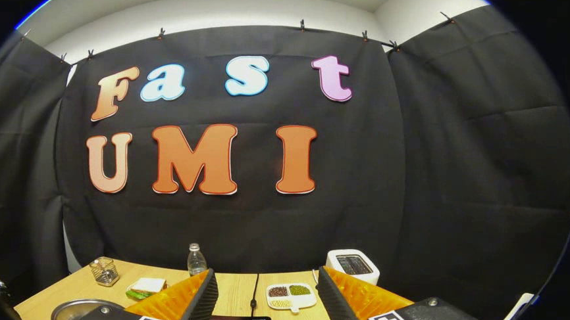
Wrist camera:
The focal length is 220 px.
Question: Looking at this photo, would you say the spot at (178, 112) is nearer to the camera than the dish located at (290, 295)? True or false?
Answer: False

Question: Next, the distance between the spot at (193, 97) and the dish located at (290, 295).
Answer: 956 mm

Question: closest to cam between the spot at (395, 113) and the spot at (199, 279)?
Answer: The spot at (199, 279)

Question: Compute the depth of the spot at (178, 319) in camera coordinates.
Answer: 63 mm

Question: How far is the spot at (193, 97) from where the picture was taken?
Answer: 816 mm

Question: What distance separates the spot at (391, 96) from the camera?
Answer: 994 mm

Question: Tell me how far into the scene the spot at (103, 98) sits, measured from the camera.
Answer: 733 mm

